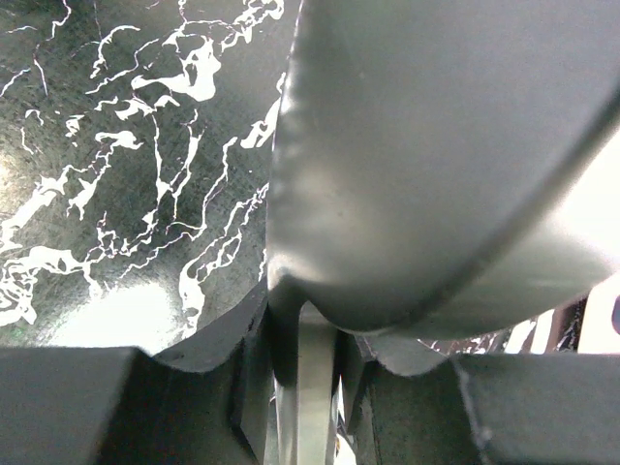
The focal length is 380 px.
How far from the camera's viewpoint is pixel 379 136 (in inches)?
2.57

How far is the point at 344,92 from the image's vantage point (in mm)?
70

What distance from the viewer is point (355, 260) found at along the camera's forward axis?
74mm

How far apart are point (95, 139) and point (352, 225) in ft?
0.645

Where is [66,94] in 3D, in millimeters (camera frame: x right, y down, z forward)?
(-133, -77, 202)

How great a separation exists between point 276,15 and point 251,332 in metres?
0.248

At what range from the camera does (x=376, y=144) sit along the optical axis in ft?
0.217

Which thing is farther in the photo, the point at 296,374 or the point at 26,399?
the point at 296,374

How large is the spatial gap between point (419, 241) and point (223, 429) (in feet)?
0.152

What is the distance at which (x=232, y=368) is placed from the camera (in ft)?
0.225

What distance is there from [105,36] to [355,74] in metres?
0.205

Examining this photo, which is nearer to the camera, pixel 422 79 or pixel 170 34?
pixel 422 79

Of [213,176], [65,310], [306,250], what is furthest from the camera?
[213,176]

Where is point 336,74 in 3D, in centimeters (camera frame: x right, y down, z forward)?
(0.5, -3.1, 7.2)

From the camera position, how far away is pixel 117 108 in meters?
0.216

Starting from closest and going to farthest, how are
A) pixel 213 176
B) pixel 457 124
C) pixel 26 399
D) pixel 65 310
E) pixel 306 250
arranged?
pixel 26 399
pixel 457 124
pixel 306 250
pixel 65 310
pixel 213 176

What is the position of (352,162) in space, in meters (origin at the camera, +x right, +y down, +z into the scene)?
(0.008, -0.014, 0.071)

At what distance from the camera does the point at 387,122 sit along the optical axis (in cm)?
6.4

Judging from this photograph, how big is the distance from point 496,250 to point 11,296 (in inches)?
9.34

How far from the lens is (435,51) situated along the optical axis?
2.19 inches

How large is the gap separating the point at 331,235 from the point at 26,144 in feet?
0.651

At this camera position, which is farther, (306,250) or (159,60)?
(159,60)

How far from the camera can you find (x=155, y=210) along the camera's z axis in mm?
232
